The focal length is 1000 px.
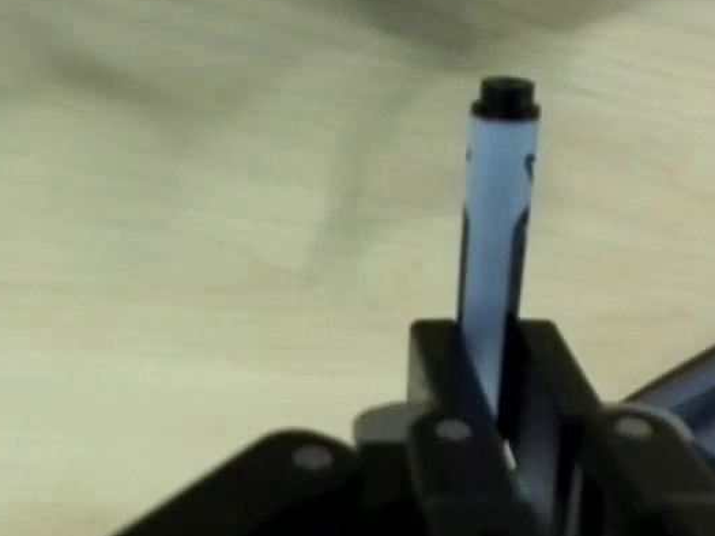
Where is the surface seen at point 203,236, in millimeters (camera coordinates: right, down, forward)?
(-51, -11, 327)

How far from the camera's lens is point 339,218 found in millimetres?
331

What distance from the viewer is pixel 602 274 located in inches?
14.94

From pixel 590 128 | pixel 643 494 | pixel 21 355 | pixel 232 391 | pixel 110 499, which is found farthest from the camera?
pixel 110 499

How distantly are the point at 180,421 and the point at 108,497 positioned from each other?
7.8cm

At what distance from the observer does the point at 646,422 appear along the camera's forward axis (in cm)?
13.2

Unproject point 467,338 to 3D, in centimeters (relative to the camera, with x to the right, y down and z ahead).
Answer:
(1.7, 1.1, 16.1)

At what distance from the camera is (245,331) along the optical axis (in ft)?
1.233

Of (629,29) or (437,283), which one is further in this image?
(437,283)

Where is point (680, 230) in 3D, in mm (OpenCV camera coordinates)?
(115, -13, 364)

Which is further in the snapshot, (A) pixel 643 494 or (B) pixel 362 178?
(B) pixel 362 178

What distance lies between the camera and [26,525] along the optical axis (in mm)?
484

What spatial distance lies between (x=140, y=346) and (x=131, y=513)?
0.150 m

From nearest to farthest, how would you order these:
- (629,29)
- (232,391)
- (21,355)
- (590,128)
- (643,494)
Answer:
1. (643,494)
2. (629,29)
3. (590,128)
4. (21,355)
5. (232,391)

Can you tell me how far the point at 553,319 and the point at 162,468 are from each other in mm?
191

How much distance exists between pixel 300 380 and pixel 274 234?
97 millimetres

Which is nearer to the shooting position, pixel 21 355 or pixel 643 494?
pixel 643 494

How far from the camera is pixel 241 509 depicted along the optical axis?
0.109 metres

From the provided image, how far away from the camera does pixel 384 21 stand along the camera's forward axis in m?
0.268

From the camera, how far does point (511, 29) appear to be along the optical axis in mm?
277

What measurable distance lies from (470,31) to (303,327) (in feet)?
0.476

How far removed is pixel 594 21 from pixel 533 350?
0.502ft

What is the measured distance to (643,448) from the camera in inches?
4.96
